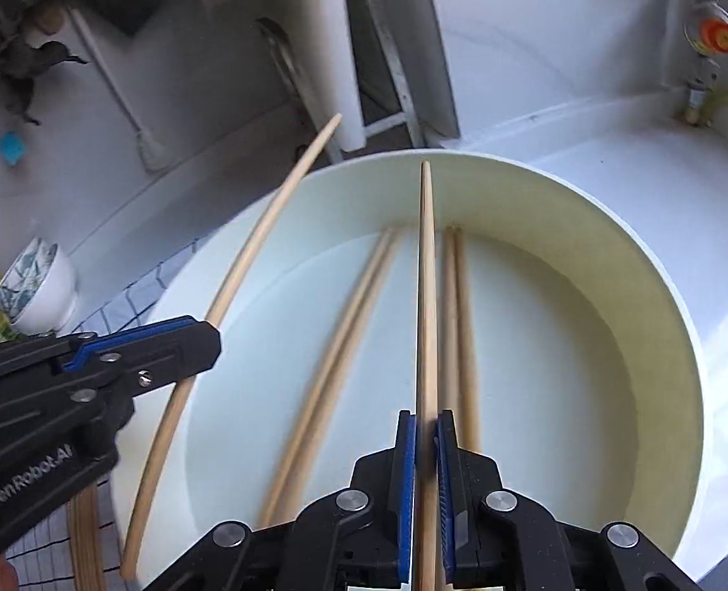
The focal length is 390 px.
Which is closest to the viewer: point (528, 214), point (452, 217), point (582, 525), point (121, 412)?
point (121, 412)

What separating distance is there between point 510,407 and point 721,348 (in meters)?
0.150

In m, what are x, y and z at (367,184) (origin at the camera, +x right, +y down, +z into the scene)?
(0.001, -0.071, 0.243)

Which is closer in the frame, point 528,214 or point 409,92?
point 528,214

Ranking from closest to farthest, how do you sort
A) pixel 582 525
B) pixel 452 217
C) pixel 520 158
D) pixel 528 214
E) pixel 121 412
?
pixel 121 412 < pixel 582 525 < pixel 528 214 < pixel 452 217 < pixel 520 158

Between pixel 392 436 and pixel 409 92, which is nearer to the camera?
pixel 392 436

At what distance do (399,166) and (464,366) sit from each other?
0.125m

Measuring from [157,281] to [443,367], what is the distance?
29.1 centimetres

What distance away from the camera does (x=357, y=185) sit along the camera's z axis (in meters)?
0.244

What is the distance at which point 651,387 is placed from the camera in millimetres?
135

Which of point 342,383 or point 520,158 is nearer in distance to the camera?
point 342,383

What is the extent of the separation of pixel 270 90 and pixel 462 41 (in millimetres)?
298

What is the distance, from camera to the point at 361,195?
24.9 cm

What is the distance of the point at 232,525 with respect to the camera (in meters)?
0.067

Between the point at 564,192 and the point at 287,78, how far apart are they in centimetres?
37.3

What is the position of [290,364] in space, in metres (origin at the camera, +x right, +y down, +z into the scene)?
(-0.045, 0.041, 0.230)

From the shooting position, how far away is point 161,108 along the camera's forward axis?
0.405 m

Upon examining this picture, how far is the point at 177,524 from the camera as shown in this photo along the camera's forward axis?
176 mm

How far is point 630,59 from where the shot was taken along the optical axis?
255 millimetres

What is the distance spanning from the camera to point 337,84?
0.226 metres

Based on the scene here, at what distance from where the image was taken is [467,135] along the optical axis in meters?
0.286

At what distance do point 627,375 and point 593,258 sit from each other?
0.063 m

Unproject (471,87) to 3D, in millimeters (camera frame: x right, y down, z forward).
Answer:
(74, -159, 255)
